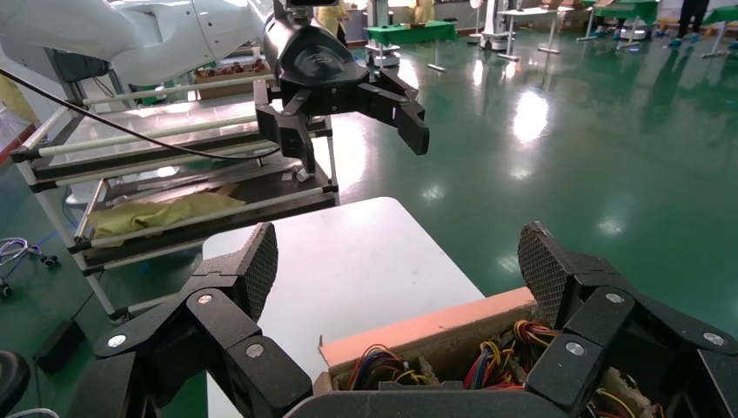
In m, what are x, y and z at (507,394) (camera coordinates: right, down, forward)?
(0.024, 0.031, 0.065)

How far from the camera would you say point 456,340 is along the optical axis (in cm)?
40.3

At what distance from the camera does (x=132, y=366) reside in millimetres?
79

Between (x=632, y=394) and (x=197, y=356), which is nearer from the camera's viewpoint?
(x=197, y=356)

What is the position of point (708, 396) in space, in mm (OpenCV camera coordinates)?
(68, 37, 76)

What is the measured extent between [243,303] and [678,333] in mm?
112

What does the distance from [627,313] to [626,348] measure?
0.040ft

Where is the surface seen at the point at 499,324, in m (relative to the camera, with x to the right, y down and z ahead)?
(0.140, 0.122, 0.414)

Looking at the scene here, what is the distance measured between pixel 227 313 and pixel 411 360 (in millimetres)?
329

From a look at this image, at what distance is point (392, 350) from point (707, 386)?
32.6 centimetres

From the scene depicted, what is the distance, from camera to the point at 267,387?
0.072 metres

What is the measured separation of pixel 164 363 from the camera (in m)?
0.091

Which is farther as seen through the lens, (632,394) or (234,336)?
(632,394)

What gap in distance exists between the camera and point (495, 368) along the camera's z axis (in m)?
0.371

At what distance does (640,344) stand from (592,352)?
25 mm

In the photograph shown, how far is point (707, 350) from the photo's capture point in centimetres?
8.2

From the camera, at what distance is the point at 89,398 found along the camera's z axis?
7.1cm

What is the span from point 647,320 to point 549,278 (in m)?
0.030

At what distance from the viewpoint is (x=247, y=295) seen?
0.371ft

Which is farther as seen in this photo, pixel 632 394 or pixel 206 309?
pixel 632 394

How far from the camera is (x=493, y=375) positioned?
365 mm
